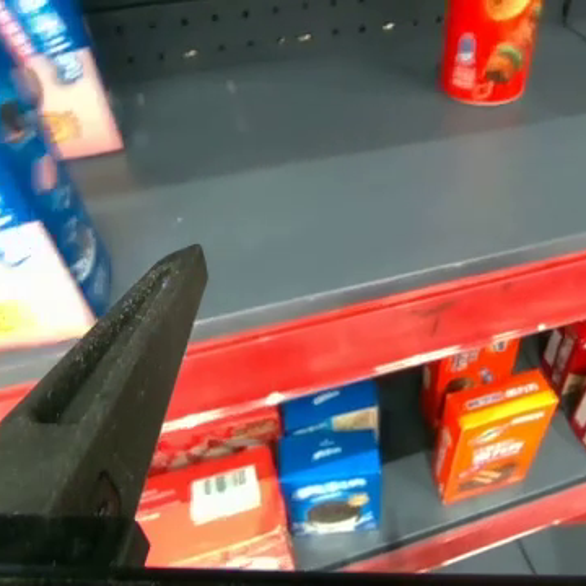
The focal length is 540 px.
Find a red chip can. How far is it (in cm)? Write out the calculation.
Position in the image: (479, 87)
Edges: (445, 45), (529, 54)
Span in pixels = sqrt((529 - 445)^2 + (54 - 45)^2) = 84 px
True span: about 6.2 cm
Depth = focal length * true span / span in pixels = 540 * 6.2 / 84 = 39.9 cm
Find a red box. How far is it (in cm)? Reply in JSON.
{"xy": [212, 511], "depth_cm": 48.0}
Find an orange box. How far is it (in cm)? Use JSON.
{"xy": [497, 414], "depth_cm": 51.5}
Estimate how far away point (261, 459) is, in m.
0.512
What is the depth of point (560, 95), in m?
0.422
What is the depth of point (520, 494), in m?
0.638
